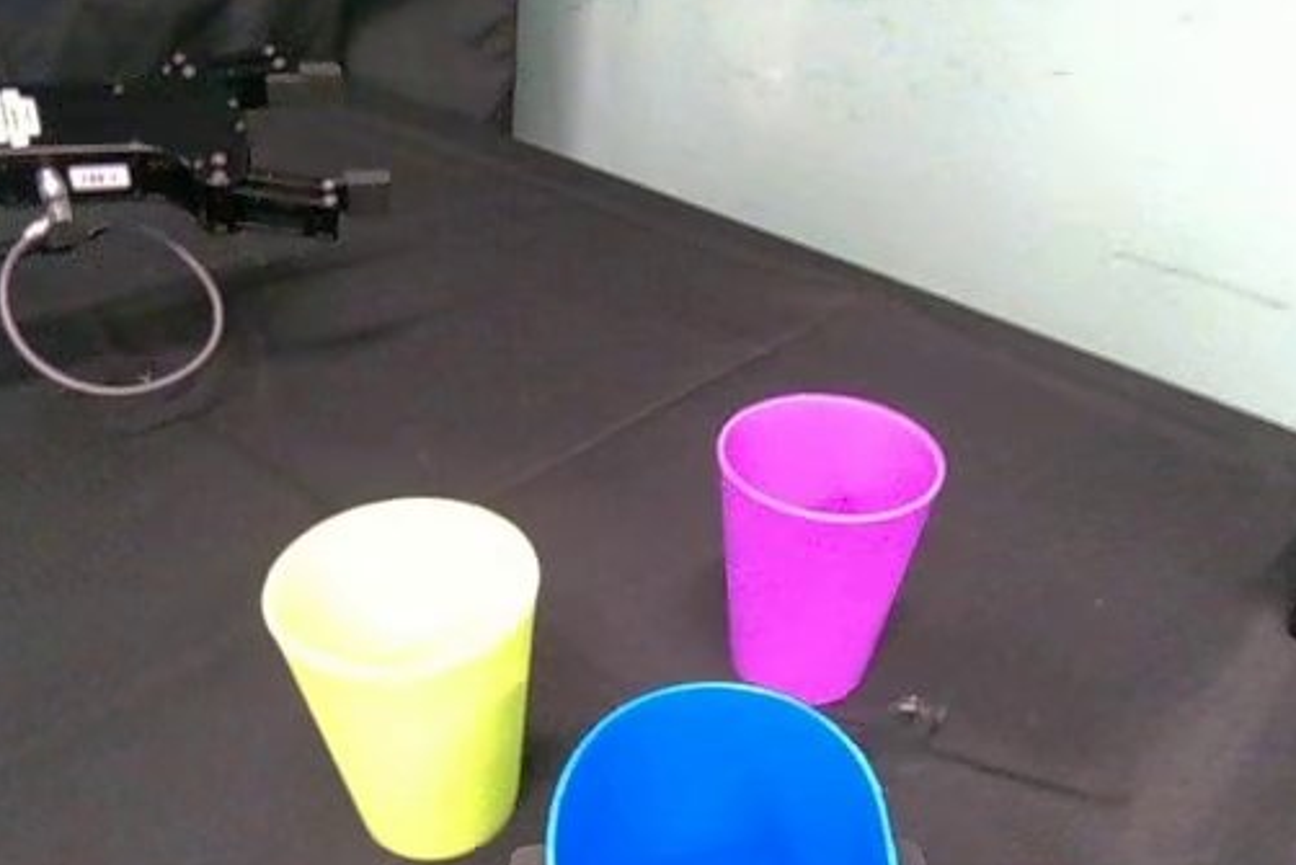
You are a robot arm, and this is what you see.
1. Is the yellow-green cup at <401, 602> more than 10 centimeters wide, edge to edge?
No.
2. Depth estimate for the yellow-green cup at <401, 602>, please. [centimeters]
I'd say 26.9 centimeters.
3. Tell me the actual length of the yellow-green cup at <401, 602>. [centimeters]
Roughly 9.1 centimeters.
